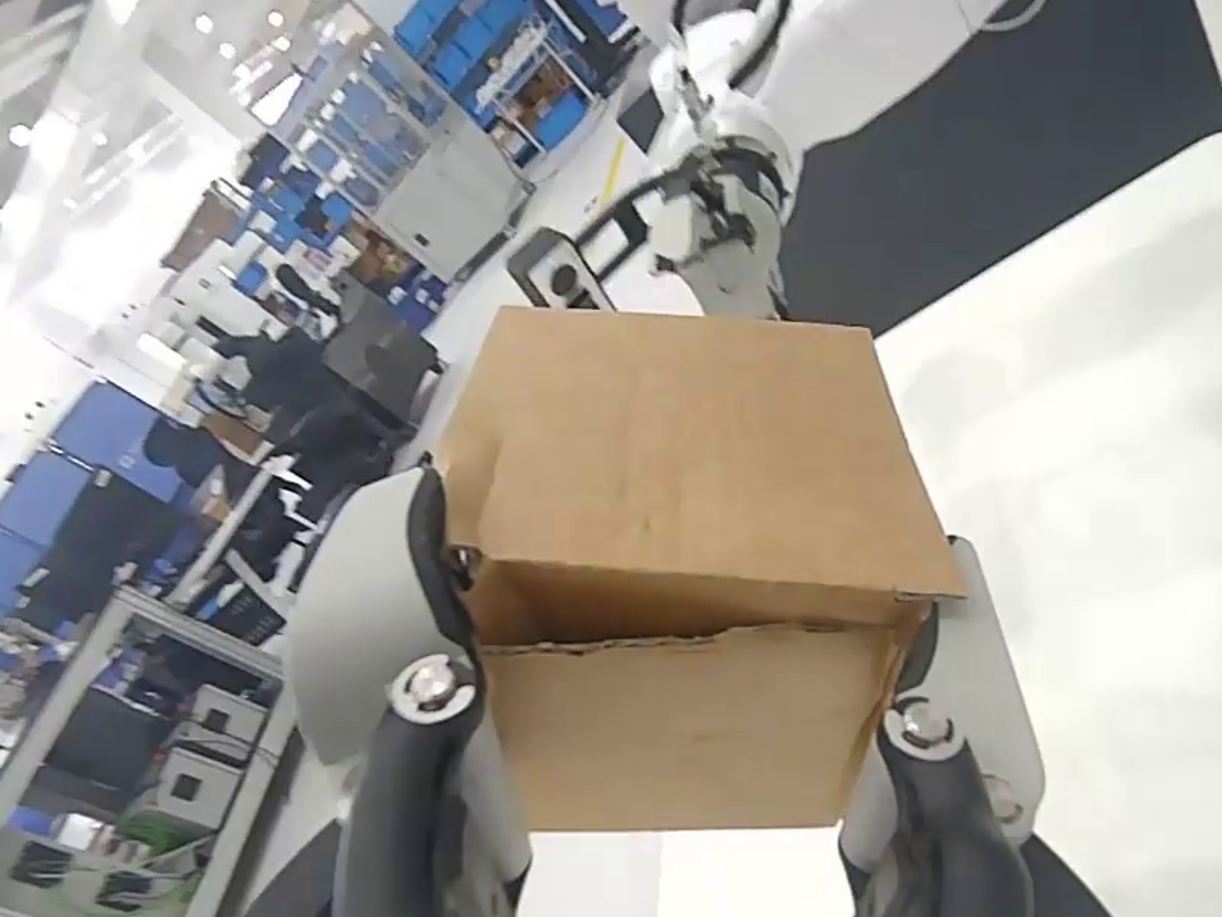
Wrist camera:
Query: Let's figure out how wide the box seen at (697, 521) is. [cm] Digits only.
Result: 6.9
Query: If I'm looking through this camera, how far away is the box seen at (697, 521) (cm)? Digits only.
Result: 11.0
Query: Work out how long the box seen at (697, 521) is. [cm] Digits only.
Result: 10.3
